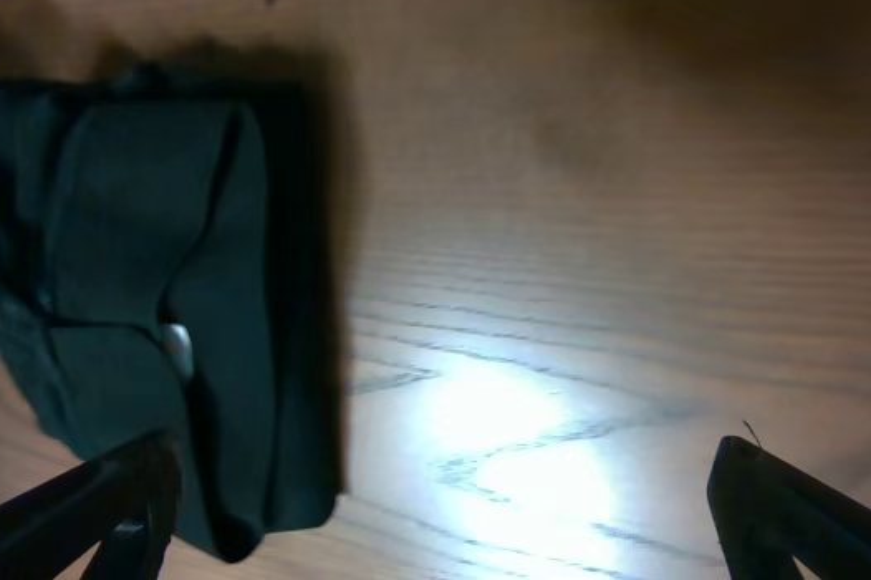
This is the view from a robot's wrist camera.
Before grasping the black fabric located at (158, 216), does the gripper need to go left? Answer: Yes
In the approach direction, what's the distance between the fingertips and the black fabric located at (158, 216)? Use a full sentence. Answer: The forward offset of the black fabric located at (158, 216) from the gripper's fingertips along the tool axis is 0.138 m.
